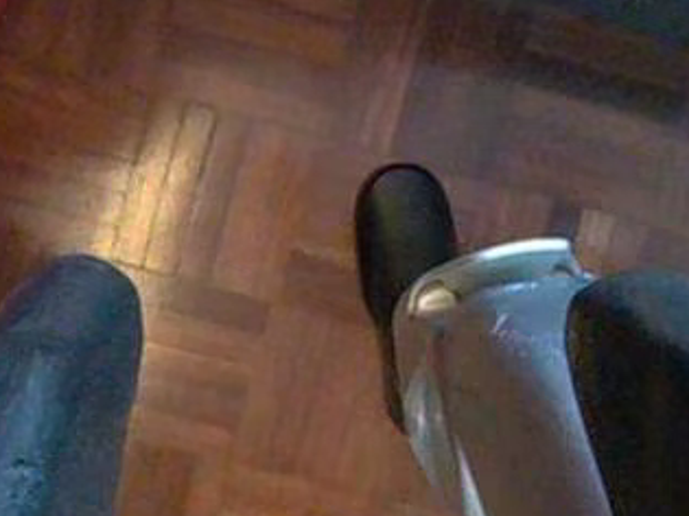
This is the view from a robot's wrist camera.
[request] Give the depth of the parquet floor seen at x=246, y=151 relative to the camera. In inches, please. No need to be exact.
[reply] About 25 inches
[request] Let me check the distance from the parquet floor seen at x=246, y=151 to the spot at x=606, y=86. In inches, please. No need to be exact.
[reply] About 10 inches
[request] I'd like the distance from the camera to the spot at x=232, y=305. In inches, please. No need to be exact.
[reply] About 26 inches
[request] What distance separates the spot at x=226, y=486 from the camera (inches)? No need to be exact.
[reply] About 27 inches
